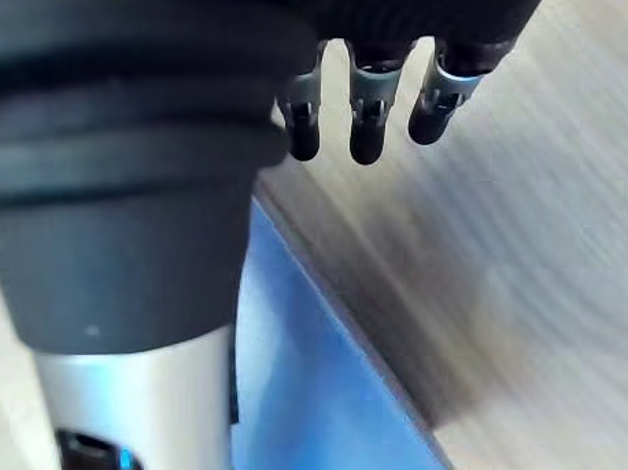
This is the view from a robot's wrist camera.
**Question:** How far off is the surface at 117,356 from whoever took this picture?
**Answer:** 0.046 m

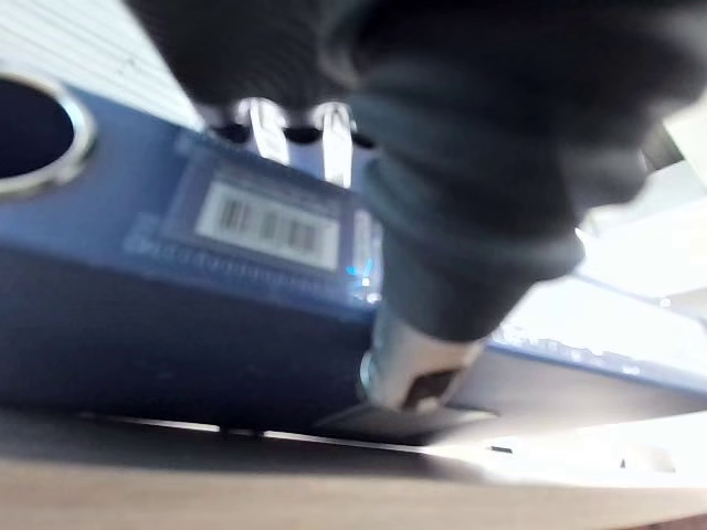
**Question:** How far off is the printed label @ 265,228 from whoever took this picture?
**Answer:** 0.083 m

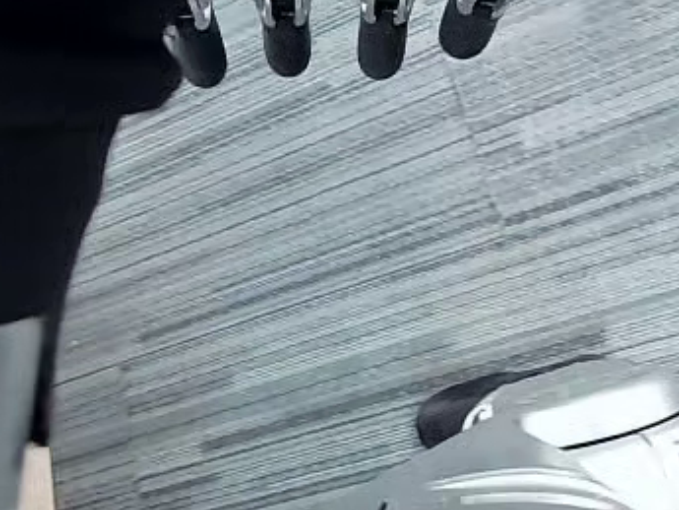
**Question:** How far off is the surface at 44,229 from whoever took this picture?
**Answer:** 0.064 m

